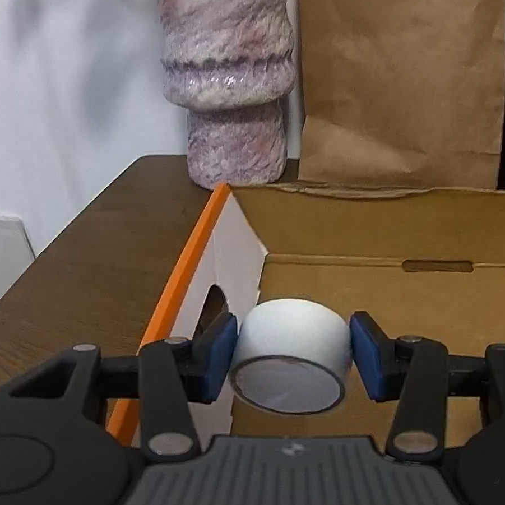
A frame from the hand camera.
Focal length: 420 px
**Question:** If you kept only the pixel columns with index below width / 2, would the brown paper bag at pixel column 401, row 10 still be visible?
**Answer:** no

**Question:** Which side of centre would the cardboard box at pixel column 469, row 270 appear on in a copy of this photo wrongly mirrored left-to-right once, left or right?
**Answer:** left

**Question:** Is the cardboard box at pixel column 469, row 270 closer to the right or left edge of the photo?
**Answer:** right

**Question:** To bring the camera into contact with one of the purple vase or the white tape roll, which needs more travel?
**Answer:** the purple vase

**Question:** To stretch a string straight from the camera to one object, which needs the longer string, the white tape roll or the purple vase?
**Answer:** the purple vase

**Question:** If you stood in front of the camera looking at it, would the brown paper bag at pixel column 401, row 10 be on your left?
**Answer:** yes

